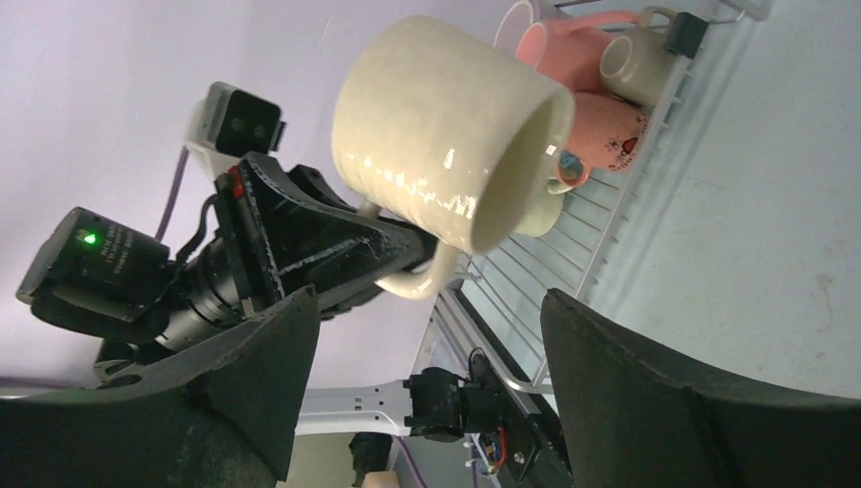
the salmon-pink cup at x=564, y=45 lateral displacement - Right by 5.2in
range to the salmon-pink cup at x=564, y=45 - 17.1in
